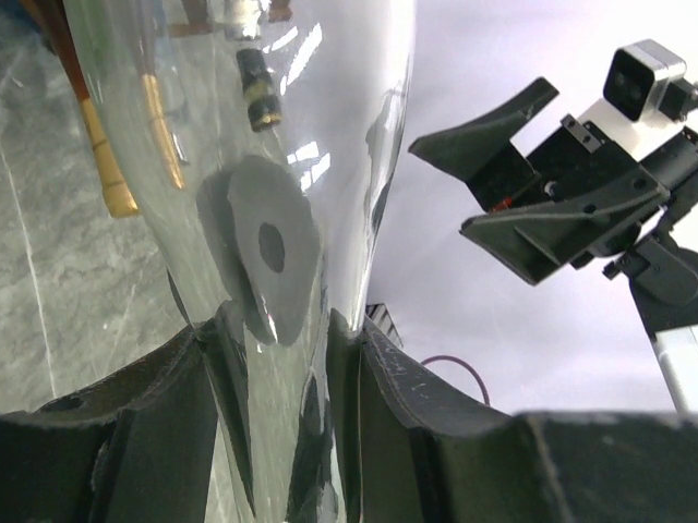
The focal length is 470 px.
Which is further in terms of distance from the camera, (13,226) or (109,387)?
(13,226)

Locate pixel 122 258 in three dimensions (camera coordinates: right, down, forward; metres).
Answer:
(-0.198, -0.002, 0.396)

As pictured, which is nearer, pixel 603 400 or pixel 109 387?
pixel 109 387

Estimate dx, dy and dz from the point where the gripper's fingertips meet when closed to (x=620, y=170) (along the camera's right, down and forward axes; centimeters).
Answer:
(20.4, -8.1, 19.1)

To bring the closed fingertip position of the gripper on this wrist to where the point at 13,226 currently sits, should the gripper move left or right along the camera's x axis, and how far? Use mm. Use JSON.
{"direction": "left", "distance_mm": 226}

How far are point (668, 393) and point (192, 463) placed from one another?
2.682 ft

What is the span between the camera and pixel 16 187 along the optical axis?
1.078 feet

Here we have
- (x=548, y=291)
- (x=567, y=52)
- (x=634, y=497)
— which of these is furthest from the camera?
(x=548, y=291)

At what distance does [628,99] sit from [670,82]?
0.029m

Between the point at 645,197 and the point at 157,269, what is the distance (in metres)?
0.386

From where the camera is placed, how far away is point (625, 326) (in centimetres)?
69.2

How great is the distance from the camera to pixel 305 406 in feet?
0.370

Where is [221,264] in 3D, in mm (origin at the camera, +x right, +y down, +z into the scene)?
(-28, 1, 102)

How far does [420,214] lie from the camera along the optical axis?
0.714 metres

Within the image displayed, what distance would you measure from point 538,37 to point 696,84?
0.270 metres

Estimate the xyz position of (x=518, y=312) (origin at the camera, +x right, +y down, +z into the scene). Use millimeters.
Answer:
(255, 77, 737)

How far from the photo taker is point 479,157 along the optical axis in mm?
407

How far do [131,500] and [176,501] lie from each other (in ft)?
0.061

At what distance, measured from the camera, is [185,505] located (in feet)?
0.269

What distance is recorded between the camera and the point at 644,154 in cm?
38.5

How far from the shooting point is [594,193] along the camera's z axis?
32.5 cm

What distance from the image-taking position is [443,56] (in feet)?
1.980

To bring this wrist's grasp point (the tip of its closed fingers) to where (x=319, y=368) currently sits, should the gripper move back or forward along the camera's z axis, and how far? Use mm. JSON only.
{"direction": "back", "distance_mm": 33}

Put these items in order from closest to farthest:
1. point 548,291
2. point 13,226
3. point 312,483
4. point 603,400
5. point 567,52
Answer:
point 312,483, point 13,226, point 567,52, point 548,291, point 603,400

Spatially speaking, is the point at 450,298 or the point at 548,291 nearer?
the point at 548,291

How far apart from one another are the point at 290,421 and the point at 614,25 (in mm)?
598

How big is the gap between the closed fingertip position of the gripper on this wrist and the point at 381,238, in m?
0.615
